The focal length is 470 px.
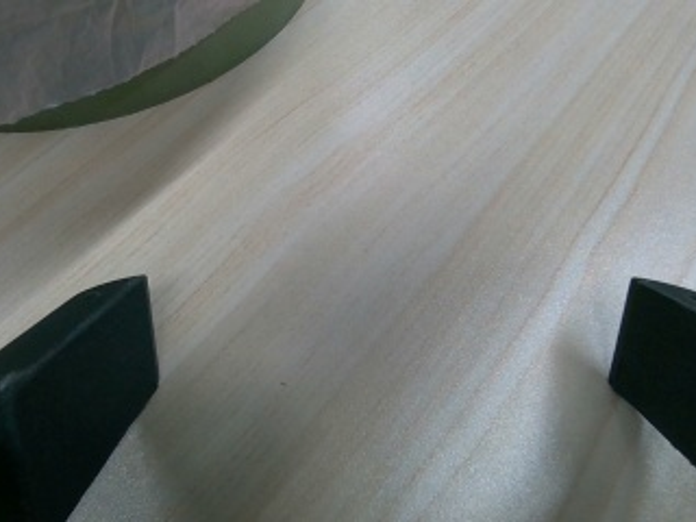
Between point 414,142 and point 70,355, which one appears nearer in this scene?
point 70,355

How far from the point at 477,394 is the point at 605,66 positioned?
108 millimetres

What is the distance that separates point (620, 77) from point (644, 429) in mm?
101

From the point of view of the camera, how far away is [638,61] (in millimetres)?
142

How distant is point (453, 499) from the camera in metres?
0.089

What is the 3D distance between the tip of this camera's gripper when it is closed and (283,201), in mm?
33

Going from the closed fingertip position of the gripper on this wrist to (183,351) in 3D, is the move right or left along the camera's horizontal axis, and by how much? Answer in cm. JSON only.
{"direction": "left", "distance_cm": 4.4}

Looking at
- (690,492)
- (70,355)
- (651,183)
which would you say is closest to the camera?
(70,355)

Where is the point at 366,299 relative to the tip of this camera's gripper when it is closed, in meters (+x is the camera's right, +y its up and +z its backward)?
(-0.004, -0.001, 0.006)

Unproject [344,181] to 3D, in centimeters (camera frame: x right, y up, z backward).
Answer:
(-0.1, 2.0, -12.2)

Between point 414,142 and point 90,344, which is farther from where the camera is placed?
point 414,142

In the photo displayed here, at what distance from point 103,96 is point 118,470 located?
3.68 inches

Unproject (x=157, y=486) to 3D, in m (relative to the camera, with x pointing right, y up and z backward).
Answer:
(-0.037, -0.043, -0.090)

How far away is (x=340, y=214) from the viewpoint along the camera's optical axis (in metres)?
0.117

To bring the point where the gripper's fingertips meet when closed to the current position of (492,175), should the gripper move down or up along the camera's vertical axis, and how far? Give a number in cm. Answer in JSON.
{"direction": "up", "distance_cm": 3.0}

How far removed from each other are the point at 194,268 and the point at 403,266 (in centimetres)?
4.9

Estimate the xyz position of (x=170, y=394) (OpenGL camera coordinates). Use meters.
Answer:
(-0.037, -0.028, -0.097)

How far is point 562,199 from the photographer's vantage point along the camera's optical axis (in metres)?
0.120

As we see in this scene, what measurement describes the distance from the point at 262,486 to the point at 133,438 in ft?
0.091

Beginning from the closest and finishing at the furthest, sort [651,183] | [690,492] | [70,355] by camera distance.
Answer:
[70,355], [690,492], [651,183]

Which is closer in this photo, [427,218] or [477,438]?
[477,438]

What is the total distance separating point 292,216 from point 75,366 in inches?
2.51

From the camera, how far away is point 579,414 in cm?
9.6

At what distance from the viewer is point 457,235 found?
0.115 metres

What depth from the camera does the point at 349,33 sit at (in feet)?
0.480

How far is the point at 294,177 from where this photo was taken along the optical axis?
0.400 feet

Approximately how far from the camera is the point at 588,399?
9.8cm
